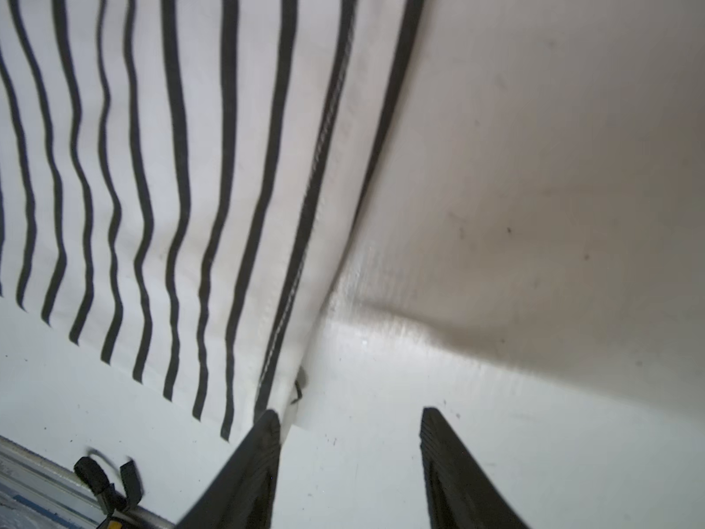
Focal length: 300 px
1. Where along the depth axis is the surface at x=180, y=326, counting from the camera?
0.149 meters
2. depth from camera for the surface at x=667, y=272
0.089 meters
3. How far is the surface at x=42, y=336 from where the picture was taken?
0.184 meters
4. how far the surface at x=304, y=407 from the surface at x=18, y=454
0.286 meters
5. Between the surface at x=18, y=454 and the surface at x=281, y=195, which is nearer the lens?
The surface at x=281, y=195
